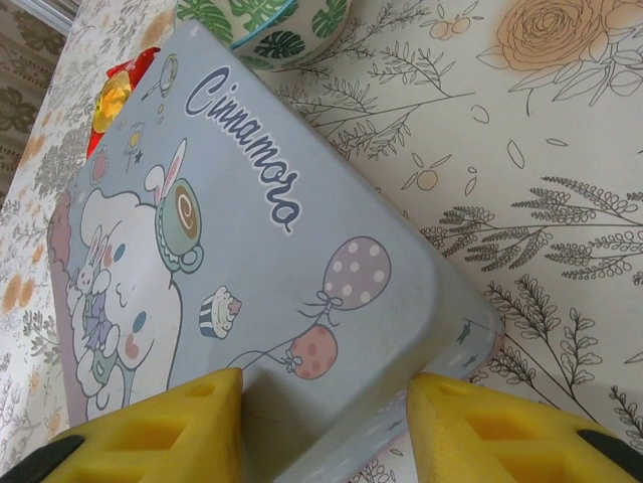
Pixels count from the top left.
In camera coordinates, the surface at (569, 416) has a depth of 6.8 cm.
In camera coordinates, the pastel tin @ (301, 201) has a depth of 10.0 cm.
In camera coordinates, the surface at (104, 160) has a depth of 17.6 cm.
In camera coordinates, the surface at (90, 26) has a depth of 51.3 cm.
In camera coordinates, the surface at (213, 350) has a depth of 10.4 cm.
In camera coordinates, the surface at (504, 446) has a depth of 5.9 cm.
